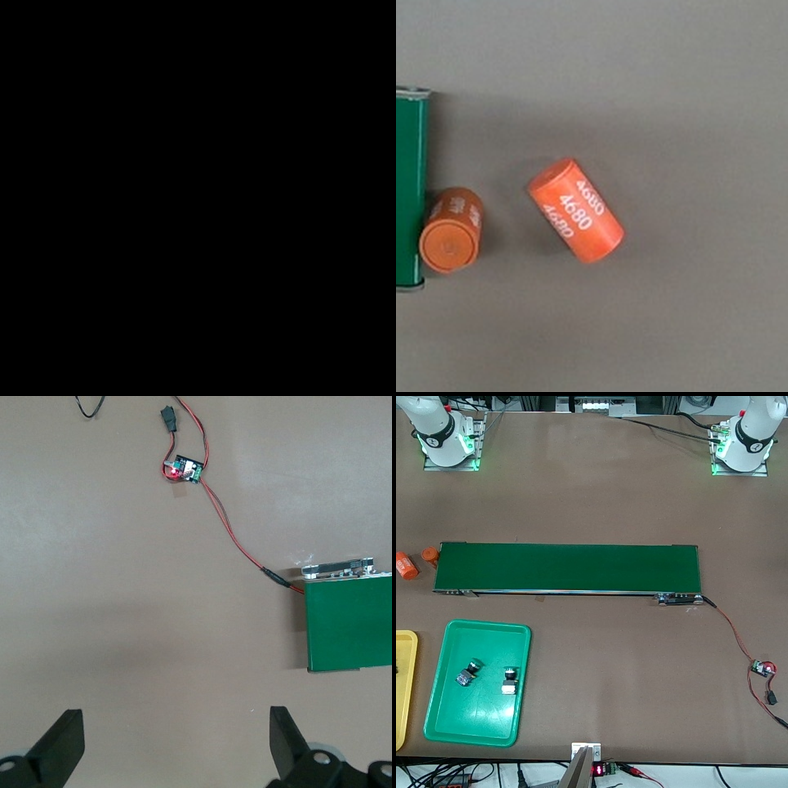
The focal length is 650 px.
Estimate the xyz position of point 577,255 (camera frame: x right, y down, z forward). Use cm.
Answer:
(-1.3, 5.0, 54.6)

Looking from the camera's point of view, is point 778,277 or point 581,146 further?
point 778,277

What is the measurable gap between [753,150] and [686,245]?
102mm

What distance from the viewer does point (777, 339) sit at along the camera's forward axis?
632 mm

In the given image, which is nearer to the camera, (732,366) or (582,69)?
(582,69)

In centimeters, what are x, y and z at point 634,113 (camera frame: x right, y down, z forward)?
(3.5, -7.0, 55.4)

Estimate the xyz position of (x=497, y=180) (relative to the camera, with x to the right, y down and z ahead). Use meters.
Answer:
(-0.083, -0.014, 0.559)

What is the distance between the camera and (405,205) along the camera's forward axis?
48.9cm

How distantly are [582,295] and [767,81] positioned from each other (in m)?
0.25

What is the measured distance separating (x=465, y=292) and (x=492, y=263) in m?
0.04

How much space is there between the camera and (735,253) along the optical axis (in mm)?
601

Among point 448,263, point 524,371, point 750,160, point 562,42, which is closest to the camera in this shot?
point 448,263

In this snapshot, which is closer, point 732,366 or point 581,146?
point 581,146

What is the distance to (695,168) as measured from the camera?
0.57 m

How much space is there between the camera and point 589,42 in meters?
0.53

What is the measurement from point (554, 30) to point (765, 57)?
0.18 m

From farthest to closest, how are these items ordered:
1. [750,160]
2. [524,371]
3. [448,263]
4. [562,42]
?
1. [524,371]
2. [750,160]
3. [562,42]
4. [448,263]

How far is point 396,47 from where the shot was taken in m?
0.52

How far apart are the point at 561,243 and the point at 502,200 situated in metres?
0.07

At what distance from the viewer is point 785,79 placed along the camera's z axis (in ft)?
1.83

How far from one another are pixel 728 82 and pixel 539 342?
290mm

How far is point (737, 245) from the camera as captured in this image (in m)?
0.60

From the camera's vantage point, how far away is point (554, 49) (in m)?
0.53
